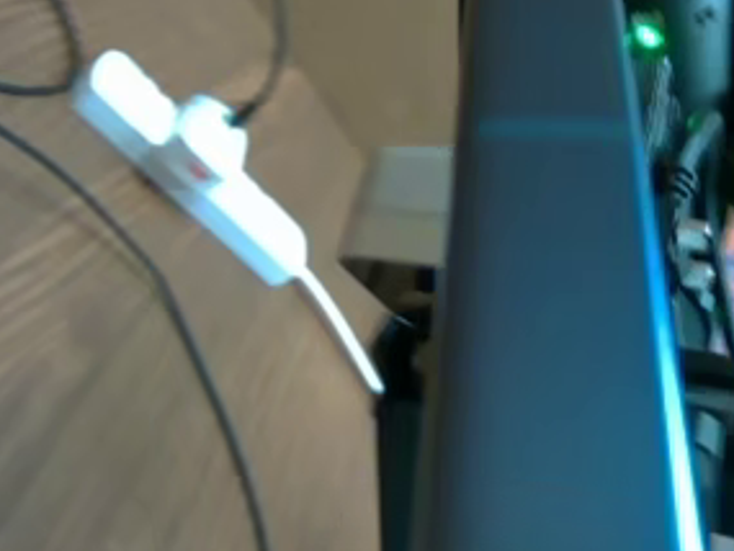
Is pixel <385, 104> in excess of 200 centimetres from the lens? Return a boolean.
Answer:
false
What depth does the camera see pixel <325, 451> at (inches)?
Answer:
24.6
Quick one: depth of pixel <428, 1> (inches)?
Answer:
34.3
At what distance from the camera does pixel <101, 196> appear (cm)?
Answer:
55.2
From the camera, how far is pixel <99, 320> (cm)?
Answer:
49.9
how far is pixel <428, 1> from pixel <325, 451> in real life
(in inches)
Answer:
19.4
